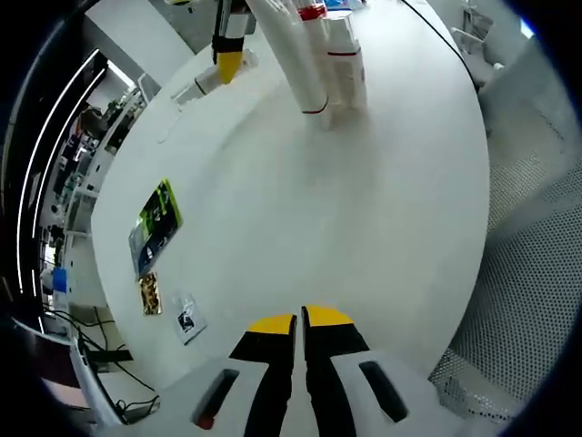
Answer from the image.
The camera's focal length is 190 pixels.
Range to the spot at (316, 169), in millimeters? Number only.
188
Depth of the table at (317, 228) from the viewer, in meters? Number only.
0.170
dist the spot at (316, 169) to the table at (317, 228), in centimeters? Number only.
6.0
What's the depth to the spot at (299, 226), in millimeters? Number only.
176
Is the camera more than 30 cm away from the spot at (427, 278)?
no
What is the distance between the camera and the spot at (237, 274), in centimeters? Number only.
18.2
